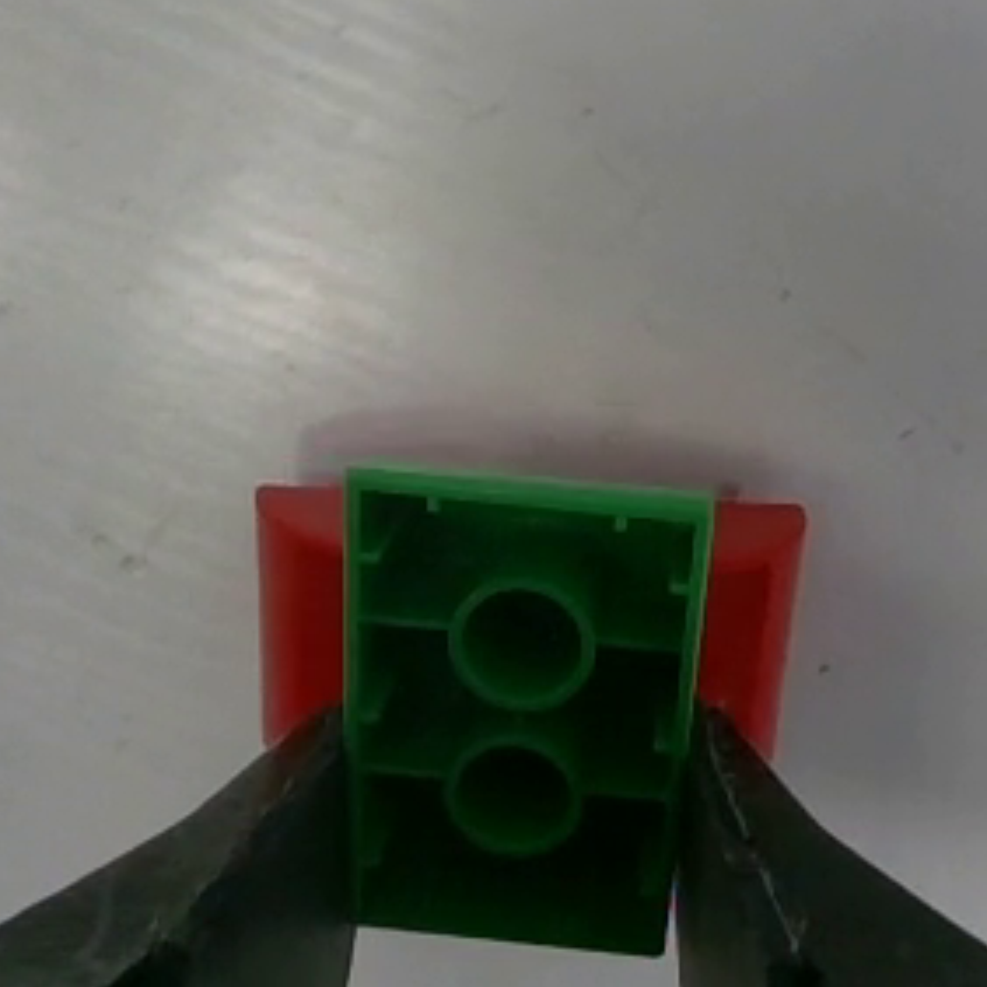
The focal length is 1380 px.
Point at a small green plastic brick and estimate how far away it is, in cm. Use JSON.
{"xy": [519, 610], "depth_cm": 13.4}
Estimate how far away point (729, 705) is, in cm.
15.4
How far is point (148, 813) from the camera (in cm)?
18.6
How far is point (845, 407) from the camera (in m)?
0.160
